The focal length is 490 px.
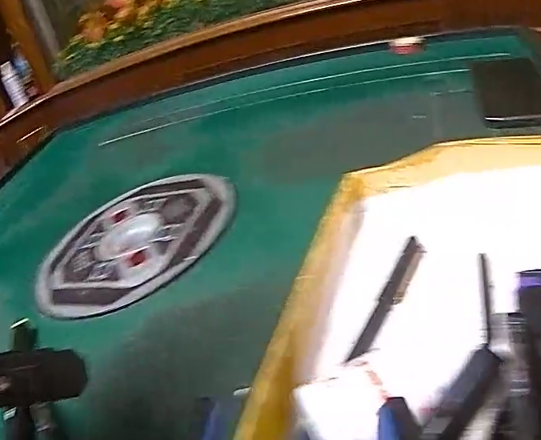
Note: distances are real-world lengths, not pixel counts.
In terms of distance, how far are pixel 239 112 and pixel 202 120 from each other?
5.4 centimetres

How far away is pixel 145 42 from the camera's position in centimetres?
145.9

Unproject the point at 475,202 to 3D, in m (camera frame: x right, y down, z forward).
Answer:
(0.126, -0.013, 0.285)

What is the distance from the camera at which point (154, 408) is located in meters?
0.251

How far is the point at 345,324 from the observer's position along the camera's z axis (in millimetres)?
251

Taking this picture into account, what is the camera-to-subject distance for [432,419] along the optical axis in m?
0.142

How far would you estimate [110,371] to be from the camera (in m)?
0.287

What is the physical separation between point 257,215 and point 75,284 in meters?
0.162

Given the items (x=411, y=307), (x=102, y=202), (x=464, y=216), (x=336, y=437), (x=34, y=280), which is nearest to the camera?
(x=336, y=437)

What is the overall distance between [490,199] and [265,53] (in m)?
1.170

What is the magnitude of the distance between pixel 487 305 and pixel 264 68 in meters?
0.574

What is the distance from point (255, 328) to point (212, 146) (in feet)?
0.977

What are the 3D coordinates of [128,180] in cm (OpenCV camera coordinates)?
(-15.9, -4.6, 53.6)

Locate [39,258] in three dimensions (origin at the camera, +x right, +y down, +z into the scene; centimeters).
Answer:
(-23.1, 3.3, 45.4)

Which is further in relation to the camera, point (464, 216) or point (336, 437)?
point (464, 216)

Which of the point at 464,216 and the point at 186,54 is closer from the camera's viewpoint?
the point at 464,216

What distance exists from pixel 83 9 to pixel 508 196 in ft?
5.221

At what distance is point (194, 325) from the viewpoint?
11.78 inches

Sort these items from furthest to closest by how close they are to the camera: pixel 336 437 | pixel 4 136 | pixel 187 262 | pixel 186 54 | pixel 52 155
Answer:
1. pixel 4 136
2. pixel 186 54
3. pixel 52 155
4. pixel 187 262
5. pixel 336 437

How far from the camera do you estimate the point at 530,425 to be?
13.5 cm

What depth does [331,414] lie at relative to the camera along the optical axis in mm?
158

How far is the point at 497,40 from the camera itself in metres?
0.581

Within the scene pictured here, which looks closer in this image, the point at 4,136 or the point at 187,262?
the point at 187,262
